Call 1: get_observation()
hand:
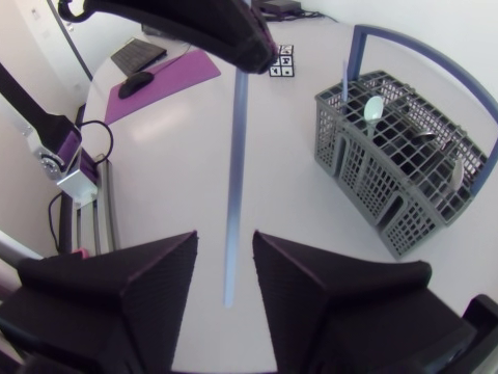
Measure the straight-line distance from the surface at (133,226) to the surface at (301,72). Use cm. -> 50.3 centimetres
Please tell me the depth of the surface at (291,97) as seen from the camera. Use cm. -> 46.9 centimetres
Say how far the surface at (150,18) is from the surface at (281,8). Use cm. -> 98.7 centimetres
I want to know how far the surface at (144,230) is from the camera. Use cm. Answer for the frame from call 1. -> 34.3 centimetres
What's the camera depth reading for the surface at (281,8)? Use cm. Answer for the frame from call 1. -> 76.5 centimetres
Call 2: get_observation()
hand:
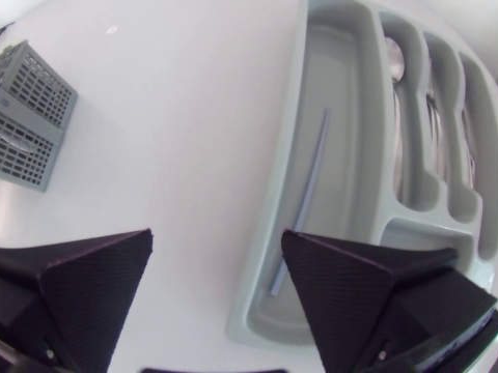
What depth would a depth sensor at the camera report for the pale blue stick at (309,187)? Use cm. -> 19.9 centimetres
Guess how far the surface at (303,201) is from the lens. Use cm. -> 19.6 centimetres
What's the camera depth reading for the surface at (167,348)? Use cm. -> 17.1 centimetres
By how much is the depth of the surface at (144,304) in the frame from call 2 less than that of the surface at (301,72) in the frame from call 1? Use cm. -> 34.1 centimetres
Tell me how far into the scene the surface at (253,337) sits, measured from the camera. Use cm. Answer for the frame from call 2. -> 14.6 centimetres
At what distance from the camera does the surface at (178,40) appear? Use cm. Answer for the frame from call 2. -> 24.6 centimetres
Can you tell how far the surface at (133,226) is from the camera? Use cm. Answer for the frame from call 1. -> 35.0 centimetres
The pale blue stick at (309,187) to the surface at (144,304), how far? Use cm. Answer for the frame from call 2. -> 18.1 centimetres
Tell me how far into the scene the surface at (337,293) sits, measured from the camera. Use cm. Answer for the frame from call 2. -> 6.7 centimetres
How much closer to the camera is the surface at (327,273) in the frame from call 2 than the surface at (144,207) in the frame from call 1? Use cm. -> 29.6 centimetres
